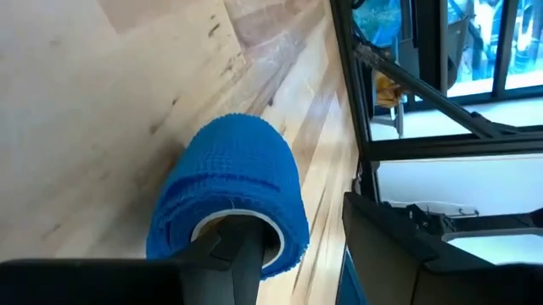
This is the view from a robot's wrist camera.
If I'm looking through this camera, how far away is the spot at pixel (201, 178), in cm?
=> approx. 8.9 cm
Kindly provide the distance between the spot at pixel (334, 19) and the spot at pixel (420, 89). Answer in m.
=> approx. 0.185 m
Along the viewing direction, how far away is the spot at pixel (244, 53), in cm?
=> approx. 18.9 cm
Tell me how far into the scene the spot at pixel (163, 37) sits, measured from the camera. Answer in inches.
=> approx. 5.0 in
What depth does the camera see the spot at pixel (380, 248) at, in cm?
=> approx. 7.2 cm
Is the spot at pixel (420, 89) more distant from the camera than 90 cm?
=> no
